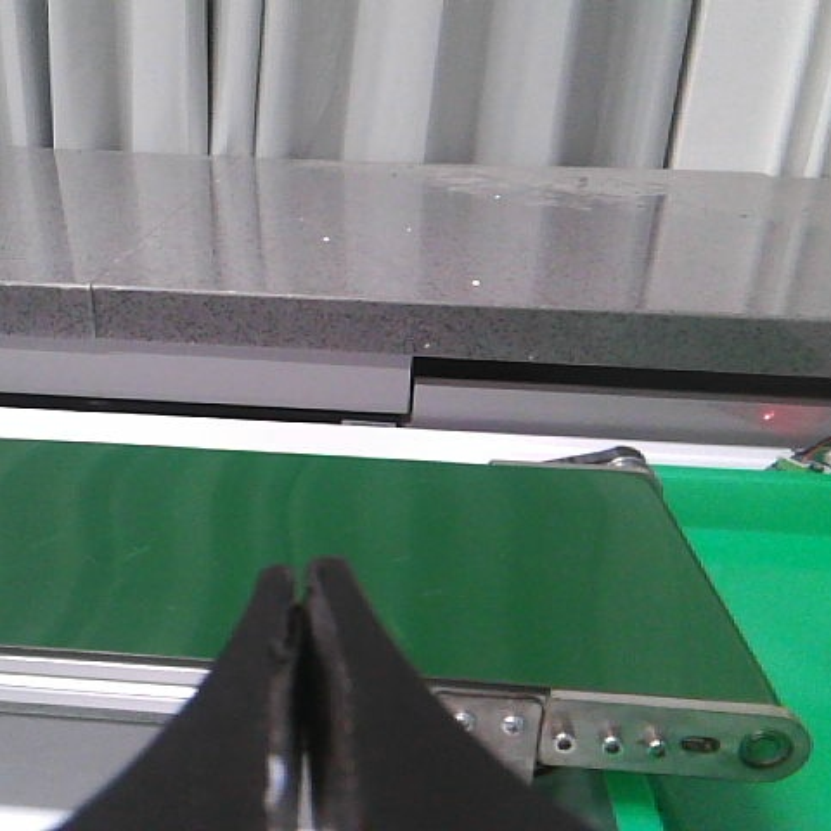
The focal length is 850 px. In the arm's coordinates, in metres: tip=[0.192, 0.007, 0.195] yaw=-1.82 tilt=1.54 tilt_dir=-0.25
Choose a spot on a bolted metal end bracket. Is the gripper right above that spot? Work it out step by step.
Bolted metal end bracket: pixel (667, 736)
Where the gripper would land: below the image
Offset right in the image ≈ 0.111 m
Offset up in the image ≈ 0.116 m
Image right, in the arm's axes = (cos(yaw), sin(yaw)) = (cos(-1.82), sin(-1.82)) = (-0.247, -0.969)
Image up, in the arm's axes = (-sin(yaw), cos(yaw)) = (0.969, -0.247)
Move = offset right × image right + offset up × image up = 0.111 × (-0.247, -0.969) + 0.116 × (0.969, -0.247) = (0.085, -0.136) m
Goal = tip + move = (0.192, 0.007) + (0.085, -0.136) = (0.277, -0.129) m
Distance to move = √(0.085² + (-0.136)²) = 0.160 m
Lined up (within 0.02 m)? 0.160 ≥ 0.02, so no
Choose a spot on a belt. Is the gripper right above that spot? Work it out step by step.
Belt: pixel (184, 521)
Where the gripper would land: below the image
Offset right in the image ≈ -0.054 m
Offset up in the image ≈ 0.219 m
Image right, in the arm's axes = (cos(yaw), sin(yaw)) = (cos(-1.82), sin(-1.82)) = (-0.247, -0.969)
Image up, in the arm's axes = (-sin(yaw), cos(yaw)) = (0.969, -0.247)
Move = offset right × image right + offset up × image up = -0.054 × (-0.247, -0.969) + 0.219 × (0.969, -0.247) = (0.226, -0.002) m
Goal = tip + move = (0.192, 0.007) + (0.226, -0.002) = (0.418, 0.005) m
Distance to move = √(0.226² + (-0.002)²) = 0.226 m
Lined up (within 0.02 m)? 0.226 ≥ 0.02, so no
